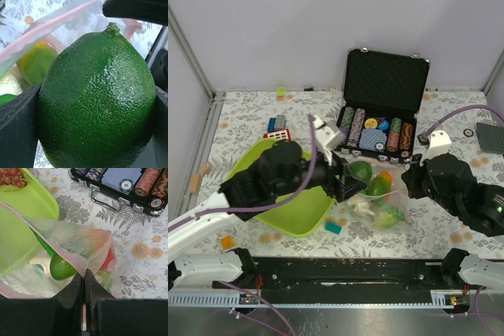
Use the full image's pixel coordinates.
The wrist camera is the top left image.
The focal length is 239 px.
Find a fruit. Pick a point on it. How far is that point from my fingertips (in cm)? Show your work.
Where the fingertips would meet: pixel (95, 90), depth ~ 14.9 cm
Fruit: pixel (95, 85), depth ~ 10.6 cm
Ahead = object depth - fingertip depth = 10.6 - 14.9 = -4.3 cm
Right of the fingertips ~ 0.1 cm
Down from the fingertips ~ -0.7 cm
Distance = sqrt(ahead**2 + right**2 + down**2) = sqrt((-4.3)**2 + 0.1**2 + (-0.7)**2) = 4.4 cm
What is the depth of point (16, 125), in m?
0.09
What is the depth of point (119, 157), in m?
0.11
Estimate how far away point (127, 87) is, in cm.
10.9
